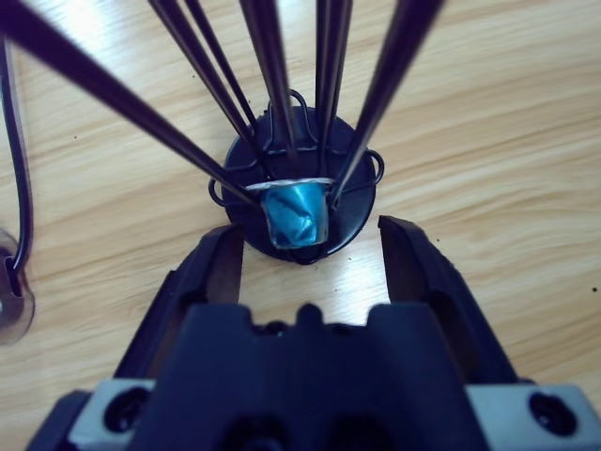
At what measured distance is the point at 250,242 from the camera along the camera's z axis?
0.202m

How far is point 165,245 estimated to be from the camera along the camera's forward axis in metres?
0.207

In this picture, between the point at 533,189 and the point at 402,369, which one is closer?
the point at 402,369

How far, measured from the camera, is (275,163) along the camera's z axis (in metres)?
0.199

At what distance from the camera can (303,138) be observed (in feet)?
0.652

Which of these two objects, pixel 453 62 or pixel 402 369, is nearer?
pixel 402 369

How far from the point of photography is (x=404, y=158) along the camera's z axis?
0.208 metres

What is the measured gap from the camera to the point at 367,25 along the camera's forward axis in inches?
8.31

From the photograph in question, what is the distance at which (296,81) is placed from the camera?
21.1cm

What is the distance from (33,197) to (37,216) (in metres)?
0.015

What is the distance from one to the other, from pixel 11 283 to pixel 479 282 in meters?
0.341

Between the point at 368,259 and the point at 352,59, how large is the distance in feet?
0.499

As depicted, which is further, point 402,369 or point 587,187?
point 587,187

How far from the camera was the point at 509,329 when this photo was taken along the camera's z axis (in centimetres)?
20.4

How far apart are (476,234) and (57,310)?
0.319 metres

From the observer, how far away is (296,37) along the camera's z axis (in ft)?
0.692

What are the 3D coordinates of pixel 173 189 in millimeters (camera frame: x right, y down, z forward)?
(-101, -37, 209)

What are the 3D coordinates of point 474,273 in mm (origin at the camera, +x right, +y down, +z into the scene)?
(123, 26, 206)

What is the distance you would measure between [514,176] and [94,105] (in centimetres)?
32.2

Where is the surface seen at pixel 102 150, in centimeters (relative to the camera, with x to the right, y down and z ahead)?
(-15.5, -6.7, 20.9)
